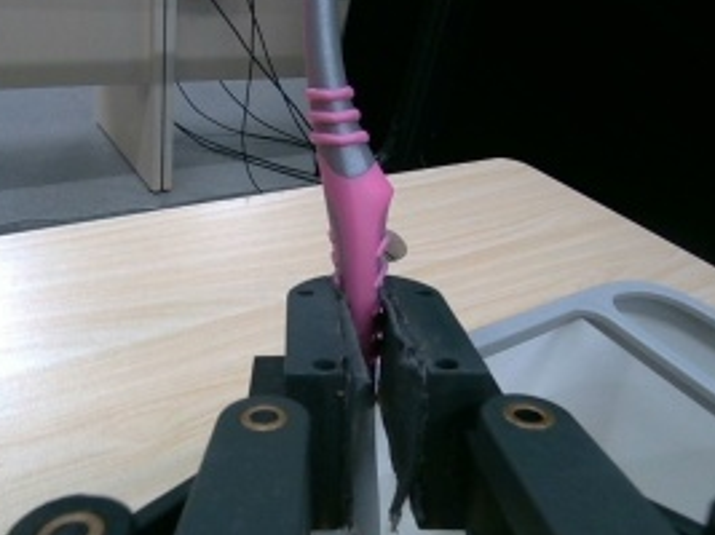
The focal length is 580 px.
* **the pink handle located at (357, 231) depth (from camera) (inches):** 3.7
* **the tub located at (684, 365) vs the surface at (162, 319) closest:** tub located at (684, 365)
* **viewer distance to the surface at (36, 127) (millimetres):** 1912
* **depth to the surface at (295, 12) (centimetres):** 161.4
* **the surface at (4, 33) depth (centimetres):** 124.6
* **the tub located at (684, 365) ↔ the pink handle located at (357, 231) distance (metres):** 0.122
